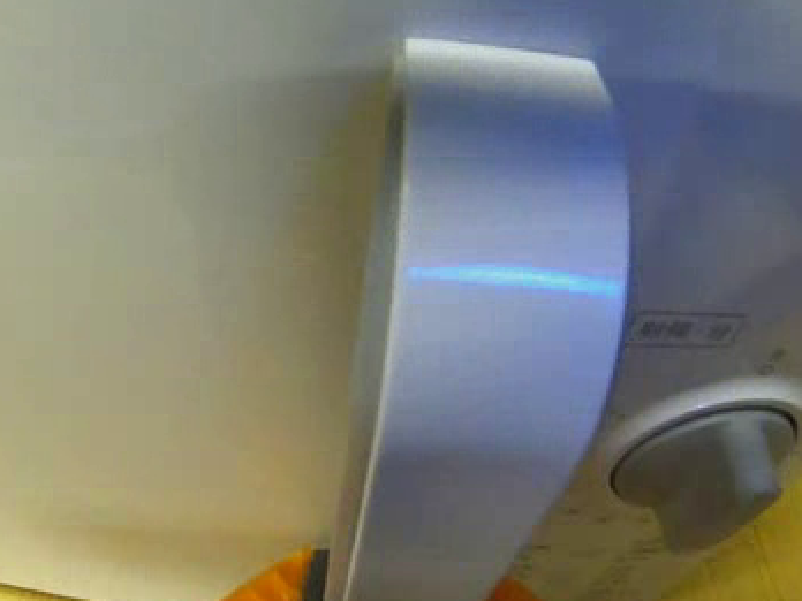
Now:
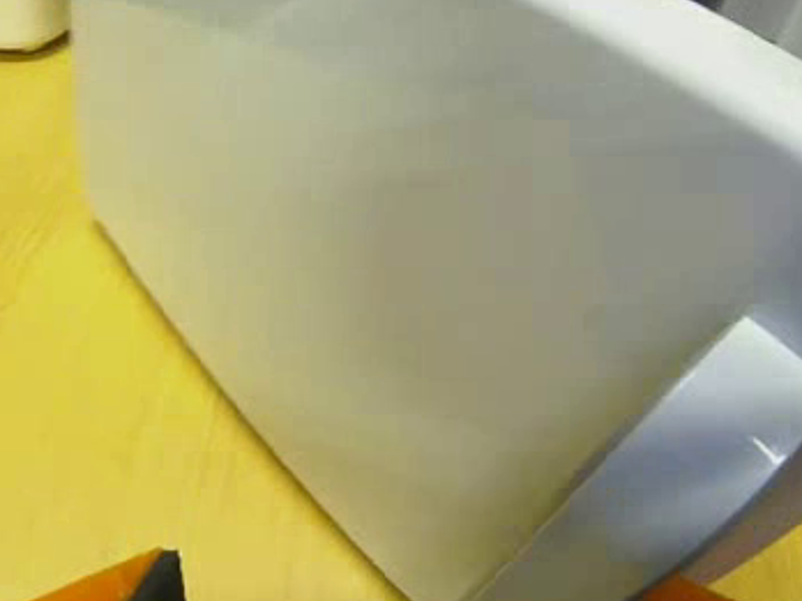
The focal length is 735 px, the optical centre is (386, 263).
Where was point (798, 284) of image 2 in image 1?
moved
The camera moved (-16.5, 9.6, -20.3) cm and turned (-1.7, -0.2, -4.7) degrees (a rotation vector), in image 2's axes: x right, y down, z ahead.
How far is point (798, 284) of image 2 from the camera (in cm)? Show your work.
Match in image 1: it moved, so can't triangulate
Depth by eye ≈ 9.2 cm
